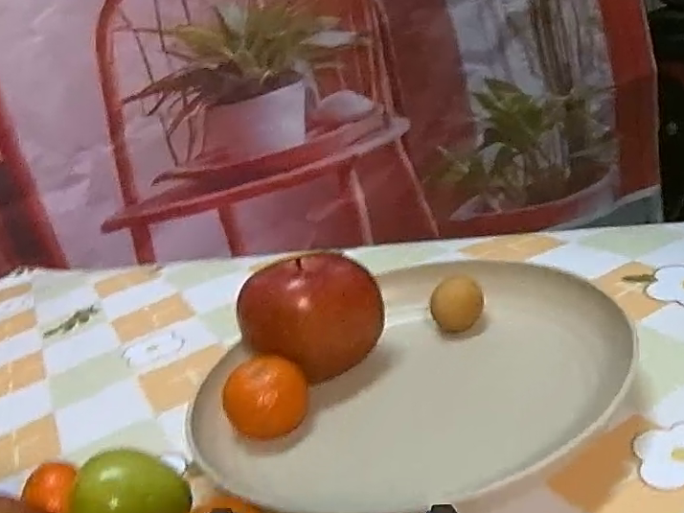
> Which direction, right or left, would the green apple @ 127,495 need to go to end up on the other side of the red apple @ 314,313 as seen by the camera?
right
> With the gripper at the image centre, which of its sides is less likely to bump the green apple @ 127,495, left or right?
right
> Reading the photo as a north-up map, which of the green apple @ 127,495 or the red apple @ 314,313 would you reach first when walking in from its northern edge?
the red apple
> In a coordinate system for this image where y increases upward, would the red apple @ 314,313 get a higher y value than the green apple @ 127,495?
yes
